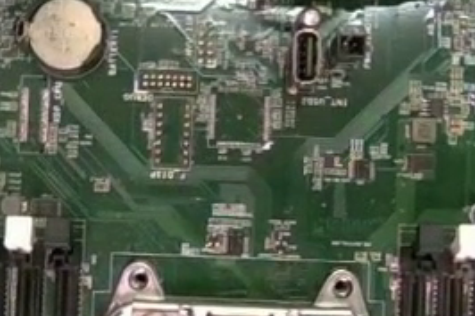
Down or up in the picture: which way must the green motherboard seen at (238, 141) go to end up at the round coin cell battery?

up

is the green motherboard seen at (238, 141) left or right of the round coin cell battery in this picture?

right

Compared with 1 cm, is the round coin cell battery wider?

yes

